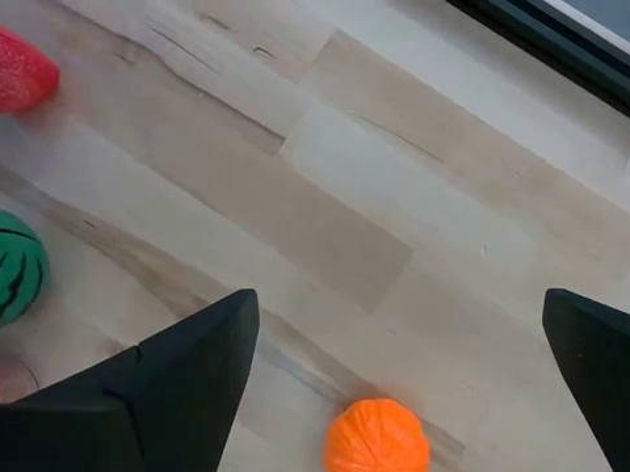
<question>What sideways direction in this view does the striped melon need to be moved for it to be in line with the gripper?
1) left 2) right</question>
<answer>2</answer>
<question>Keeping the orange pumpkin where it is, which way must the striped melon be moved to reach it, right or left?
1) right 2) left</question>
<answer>1</answer>
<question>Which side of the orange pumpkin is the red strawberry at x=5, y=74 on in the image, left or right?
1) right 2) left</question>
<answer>2</answer>
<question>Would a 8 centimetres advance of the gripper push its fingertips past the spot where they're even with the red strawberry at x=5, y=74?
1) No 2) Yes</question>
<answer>1</answer>
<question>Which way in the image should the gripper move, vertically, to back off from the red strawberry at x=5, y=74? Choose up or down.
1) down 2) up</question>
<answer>1</answer>
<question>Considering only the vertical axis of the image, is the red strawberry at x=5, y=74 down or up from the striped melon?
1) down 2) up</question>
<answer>2</answer>
